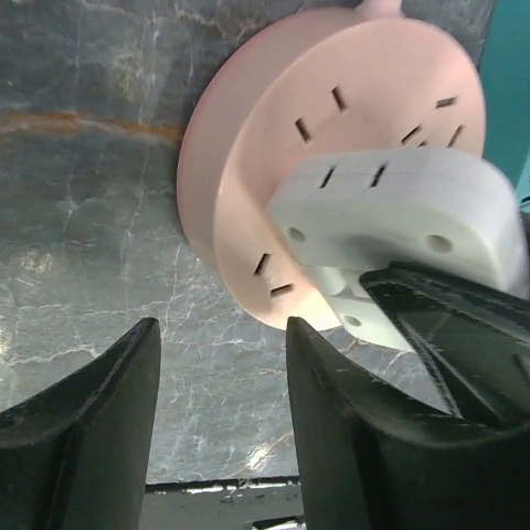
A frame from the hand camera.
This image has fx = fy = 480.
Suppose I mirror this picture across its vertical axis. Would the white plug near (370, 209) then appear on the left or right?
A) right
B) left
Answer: B) left
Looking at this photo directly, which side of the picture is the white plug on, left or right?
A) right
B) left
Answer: A) right
